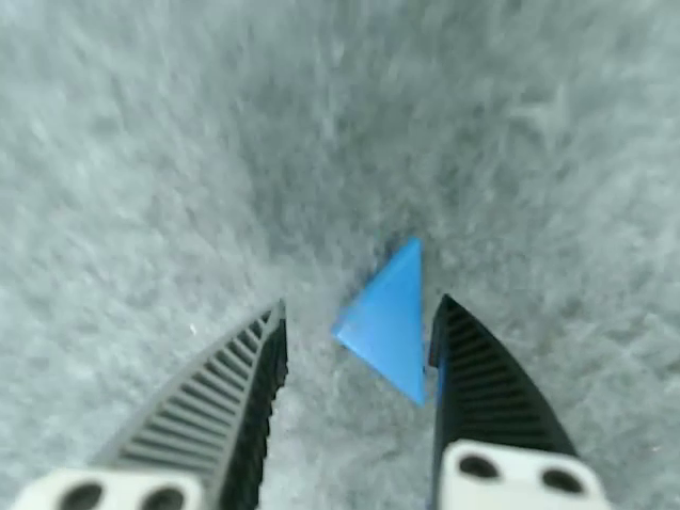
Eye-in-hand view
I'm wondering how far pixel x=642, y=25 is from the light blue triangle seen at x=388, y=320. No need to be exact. About 10 centimeters
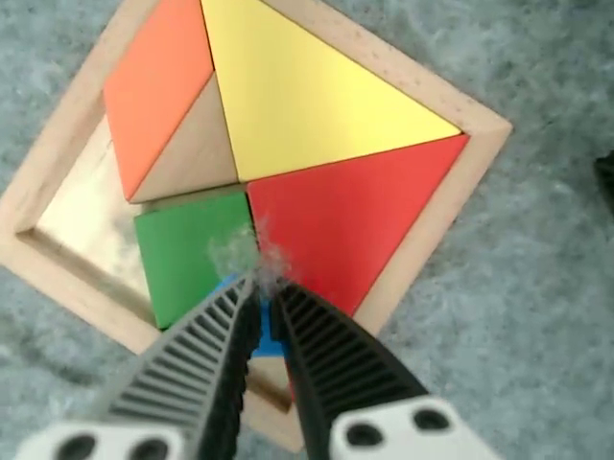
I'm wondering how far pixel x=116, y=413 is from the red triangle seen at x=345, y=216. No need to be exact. About 8 centimeters
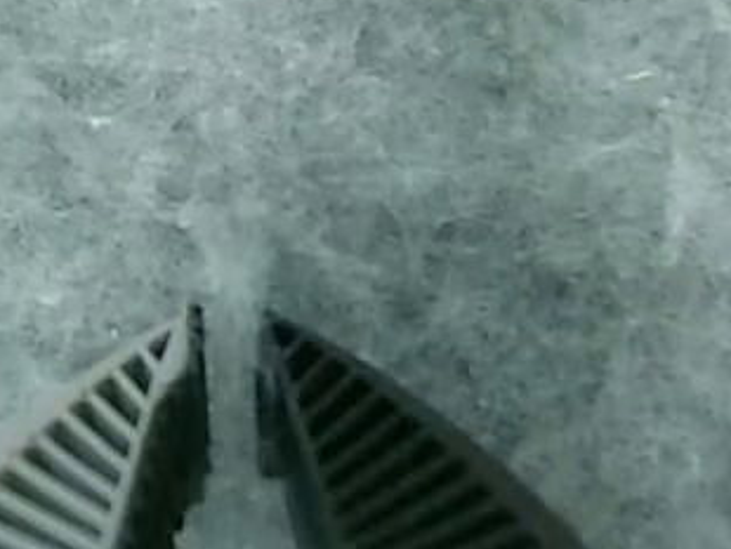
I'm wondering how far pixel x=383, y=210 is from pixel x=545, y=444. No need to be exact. About 4 centimeters
